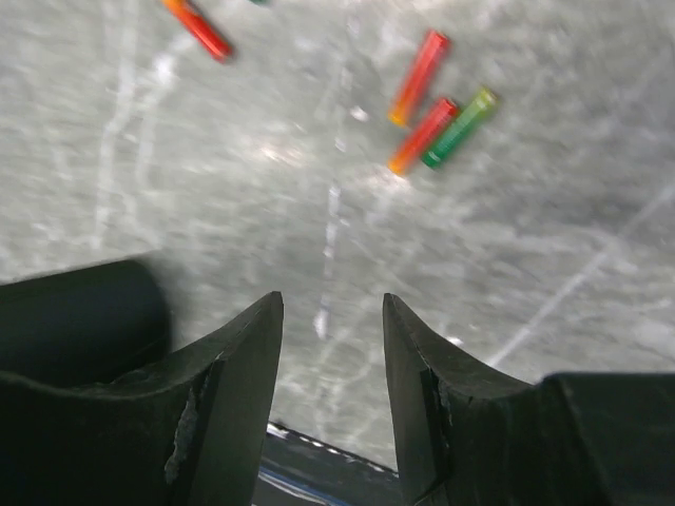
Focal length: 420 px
Q: How far away does the spot at <487, 112> sit from the point where this was shot in cm?
A: 19.0
Q: How far away does the spot at <25, 58> sit from the point where this was shot in cm?
A: 27.3
Q: How far away does the spot at <641, 225> sit from the point where this was shot in cm?
A: 19.0
